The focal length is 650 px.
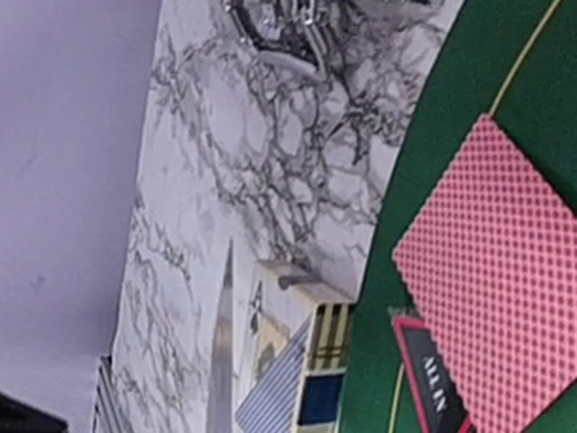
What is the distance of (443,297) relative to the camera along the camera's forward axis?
0.206 metres

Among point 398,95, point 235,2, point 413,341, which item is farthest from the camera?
point 235,2

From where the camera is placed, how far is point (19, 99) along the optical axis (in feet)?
1.873

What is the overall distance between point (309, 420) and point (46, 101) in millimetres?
438

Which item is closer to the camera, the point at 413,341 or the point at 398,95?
the point at 413,341

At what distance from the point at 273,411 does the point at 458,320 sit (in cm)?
12.2

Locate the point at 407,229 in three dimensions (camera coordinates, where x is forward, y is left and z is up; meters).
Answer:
(0.231, -0.043, -0.005)

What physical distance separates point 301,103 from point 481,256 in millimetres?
153

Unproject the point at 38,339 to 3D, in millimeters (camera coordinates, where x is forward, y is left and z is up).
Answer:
(682, 277, -138)

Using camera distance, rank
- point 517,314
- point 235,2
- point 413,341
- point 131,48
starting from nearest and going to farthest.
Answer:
point 517,314
point 413,341
point 235,2
point 131,48

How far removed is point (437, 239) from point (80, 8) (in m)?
0.466

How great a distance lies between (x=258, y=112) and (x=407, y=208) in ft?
0.494

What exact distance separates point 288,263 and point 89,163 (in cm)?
37.5

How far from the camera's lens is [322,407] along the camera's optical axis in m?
0.274

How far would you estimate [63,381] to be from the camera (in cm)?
71.6

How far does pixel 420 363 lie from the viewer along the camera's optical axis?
0.701ft

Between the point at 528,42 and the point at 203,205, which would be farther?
the point at 203,205

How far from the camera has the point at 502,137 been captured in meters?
0.196

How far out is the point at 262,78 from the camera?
1.199ft

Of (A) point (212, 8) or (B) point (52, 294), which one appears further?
(B) point (52, 294)

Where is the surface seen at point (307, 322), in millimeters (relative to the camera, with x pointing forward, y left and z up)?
(267, -8, -43)

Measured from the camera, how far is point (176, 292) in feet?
1.590

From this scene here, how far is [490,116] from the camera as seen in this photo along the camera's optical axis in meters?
0.203
